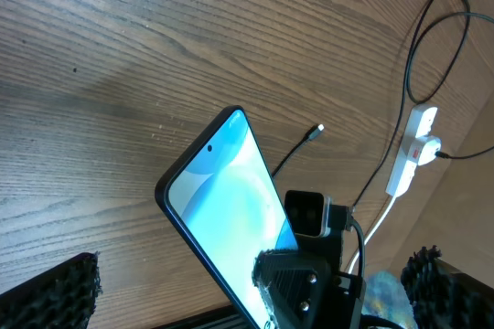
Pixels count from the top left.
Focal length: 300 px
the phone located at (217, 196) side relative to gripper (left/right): Left.
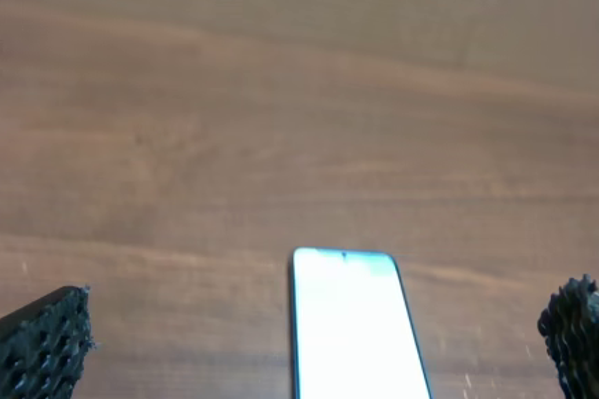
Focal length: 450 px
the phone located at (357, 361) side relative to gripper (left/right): Right.
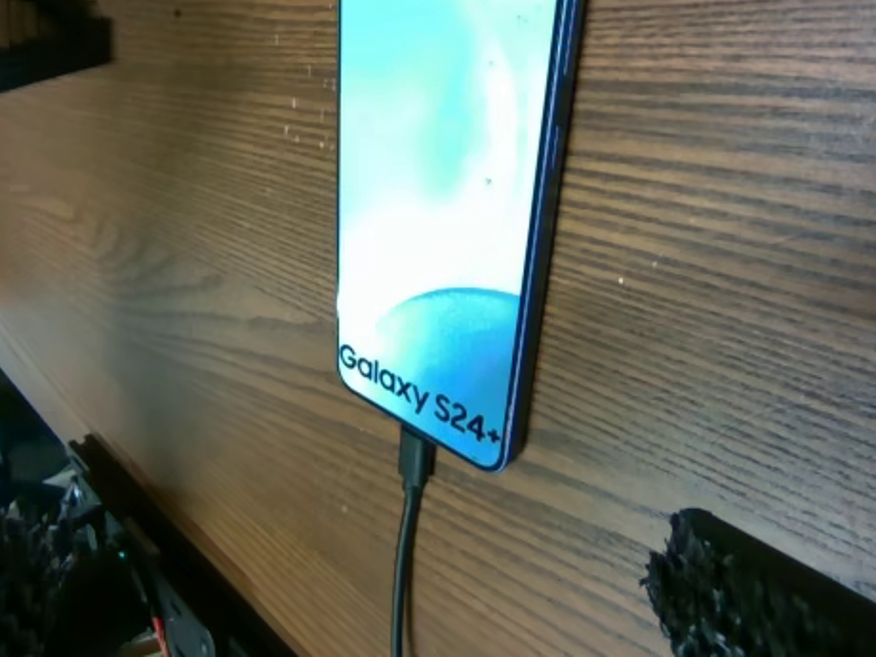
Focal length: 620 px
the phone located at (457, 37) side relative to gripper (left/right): Right.
